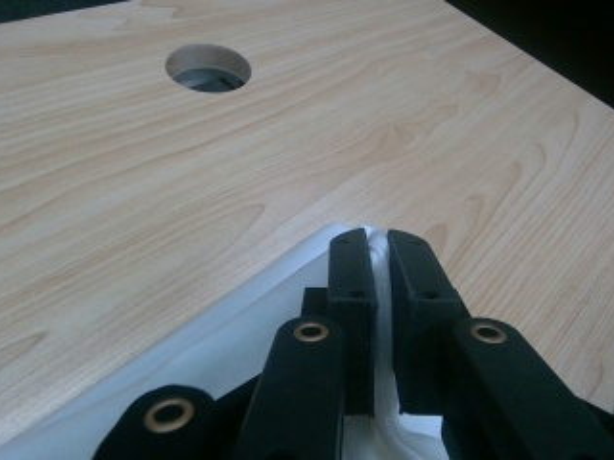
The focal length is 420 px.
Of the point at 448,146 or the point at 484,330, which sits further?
the point at 448,146

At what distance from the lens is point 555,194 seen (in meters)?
0.239

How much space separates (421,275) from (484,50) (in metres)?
0.320

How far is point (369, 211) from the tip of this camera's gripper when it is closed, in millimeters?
98

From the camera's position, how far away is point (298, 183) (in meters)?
0.211

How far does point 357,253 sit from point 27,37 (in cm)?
25.3

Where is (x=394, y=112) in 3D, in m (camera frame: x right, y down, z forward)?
(0.056, -0.075, 0.260)

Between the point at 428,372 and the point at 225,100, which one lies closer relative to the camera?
the point at 428,372

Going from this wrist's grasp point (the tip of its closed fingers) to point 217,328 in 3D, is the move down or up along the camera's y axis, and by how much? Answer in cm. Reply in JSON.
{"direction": "down", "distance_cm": 2.8}

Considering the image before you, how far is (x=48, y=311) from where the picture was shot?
155 millimetres

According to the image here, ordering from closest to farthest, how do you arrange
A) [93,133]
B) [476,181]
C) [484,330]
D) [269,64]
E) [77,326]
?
[484,330]
[77,326]
[93,133]
[476,181]
[269,64]

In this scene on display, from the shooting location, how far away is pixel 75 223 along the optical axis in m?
0.178

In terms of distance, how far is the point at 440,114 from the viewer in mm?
268

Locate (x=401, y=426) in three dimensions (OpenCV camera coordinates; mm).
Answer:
(20, 41, 85)

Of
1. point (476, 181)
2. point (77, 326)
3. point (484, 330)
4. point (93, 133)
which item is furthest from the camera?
point (476, 181)

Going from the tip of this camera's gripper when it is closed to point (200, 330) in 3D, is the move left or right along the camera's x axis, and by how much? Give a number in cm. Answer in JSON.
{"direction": "left", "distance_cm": 5.5}

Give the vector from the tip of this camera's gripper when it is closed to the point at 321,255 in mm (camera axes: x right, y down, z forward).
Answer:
(-11, 3, 63)

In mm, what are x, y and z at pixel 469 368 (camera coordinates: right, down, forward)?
(24, 20, 59)

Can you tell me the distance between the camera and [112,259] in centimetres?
17.1

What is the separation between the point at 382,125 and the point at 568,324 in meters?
0.147

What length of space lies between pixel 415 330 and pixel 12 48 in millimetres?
269

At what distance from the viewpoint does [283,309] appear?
0.154 metres

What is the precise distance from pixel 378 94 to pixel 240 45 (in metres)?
0.096

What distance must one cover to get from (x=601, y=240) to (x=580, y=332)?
6.9 cm

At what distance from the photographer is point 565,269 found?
206mm

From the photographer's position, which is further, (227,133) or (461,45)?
(461,45)

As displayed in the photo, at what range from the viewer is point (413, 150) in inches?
9.52
